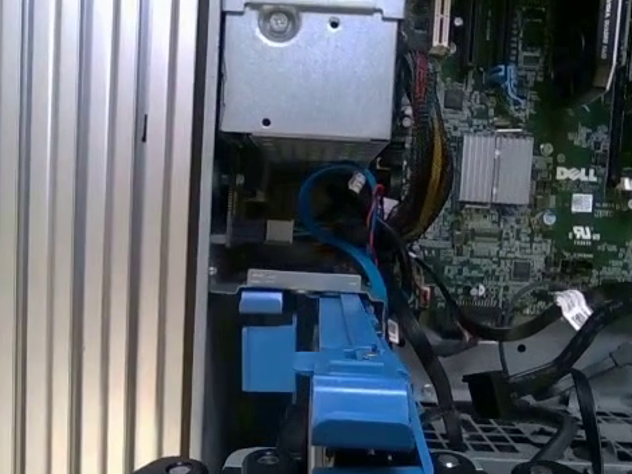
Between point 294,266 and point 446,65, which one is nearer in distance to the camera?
point 294,266

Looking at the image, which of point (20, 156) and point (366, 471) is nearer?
point (366, 471)

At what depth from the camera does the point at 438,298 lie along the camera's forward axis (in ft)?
1.122

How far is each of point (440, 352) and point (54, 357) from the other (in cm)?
26.5

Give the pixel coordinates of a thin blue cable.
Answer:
(307, 204)

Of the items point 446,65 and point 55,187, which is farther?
point 55,187

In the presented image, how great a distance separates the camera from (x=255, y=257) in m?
0.233

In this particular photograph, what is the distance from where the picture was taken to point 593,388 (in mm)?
356

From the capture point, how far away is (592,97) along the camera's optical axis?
0.939 feet

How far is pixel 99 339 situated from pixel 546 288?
303 mm

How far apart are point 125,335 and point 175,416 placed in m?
0.068

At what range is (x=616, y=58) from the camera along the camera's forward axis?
10.68 inches

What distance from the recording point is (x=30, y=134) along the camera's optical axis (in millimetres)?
361

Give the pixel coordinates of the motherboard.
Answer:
[569, 108]

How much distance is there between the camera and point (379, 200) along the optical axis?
0.261 metres

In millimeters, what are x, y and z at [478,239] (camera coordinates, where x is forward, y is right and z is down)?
(341, 103, 2)

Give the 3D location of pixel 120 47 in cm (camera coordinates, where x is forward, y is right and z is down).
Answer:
(36.3, -13.4, -12.9)

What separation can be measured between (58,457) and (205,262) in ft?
0.882

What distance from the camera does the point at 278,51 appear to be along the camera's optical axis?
0.194 meters
